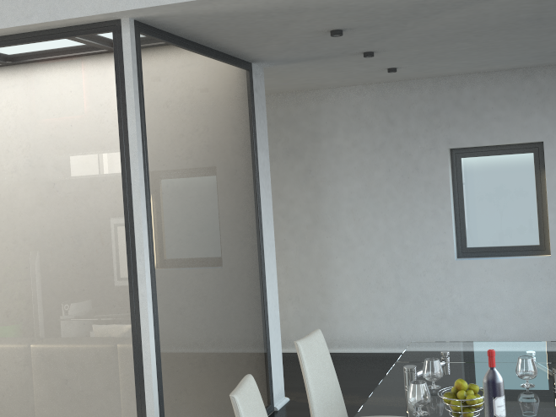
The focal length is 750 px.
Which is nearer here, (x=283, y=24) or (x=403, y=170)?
(x=283, y=24)

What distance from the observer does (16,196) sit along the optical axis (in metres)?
4.41

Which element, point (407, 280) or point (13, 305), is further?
point (407, 280)

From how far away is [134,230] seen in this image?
13.6 feet

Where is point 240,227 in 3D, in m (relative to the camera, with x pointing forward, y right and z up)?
(5.42, -0.27, -0.14)

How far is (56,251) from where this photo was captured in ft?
14.2

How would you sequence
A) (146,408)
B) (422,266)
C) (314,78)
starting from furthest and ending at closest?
1. (422,266)
2. (314,78)
3. (146,408)

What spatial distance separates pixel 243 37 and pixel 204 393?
2268 millimetres

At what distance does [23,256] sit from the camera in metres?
4.41

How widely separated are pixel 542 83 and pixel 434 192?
1.45 m

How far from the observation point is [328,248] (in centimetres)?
769

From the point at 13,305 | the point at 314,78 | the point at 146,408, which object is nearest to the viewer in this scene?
the point at 146,408

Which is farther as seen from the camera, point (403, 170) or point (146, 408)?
point (403, 170)

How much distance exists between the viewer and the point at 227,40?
16.0 feet

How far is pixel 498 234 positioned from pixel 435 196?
731mm

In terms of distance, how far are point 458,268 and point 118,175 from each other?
412 centimetres

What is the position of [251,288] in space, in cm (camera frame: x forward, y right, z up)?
(556, -20, -59)

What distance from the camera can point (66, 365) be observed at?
4.35m

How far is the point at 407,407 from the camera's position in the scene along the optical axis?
3247mm

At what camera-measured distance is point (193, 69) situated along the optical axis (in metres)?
4.83

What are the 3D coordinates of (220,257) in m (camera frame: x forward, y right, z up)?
(5.08, -0.38, -0.33)

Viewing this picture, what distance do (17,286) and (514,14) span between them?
3399mm

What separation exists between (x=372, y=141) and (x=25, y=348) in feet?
13.6
